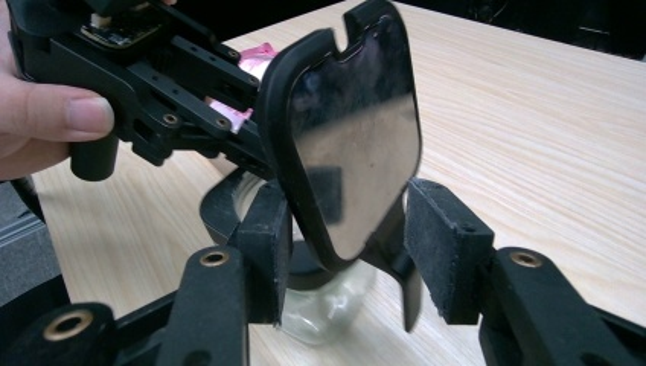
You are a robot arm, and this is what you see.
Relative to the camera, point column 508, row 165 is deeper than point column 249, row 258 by 8 inches.
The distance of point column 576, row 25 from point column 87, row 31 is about 68 inches.
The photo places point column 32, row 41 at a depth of 5 inches.
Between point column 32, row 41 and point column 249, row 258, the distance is 5 inches.
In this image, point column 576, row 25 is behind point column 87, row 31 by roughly 47 inches.
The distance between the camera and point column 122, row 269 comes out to 9 inches.
